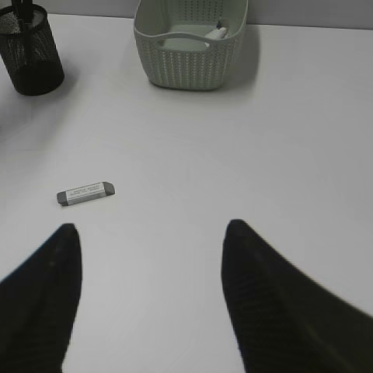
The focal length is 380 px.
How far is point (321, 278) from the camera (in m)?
0.361
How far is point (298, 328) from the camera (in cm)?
6.7
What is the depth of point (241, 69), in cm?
57.2
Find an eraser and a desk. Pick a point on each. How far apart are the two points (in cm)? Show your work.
Eraser: pixel (86, 193), depth ≈ 43.1 cm
Desk: pixel (311, 155), depth ≈ 45.7 cm
Gap across the image ≈ 26.7 cm
Depth gap = 45.7 - 43.1 = 2.6 cm
Straight-line distance = √(gap across the image² + depth gap²) = √(26.7² + 2.6²) = 26.8 cm
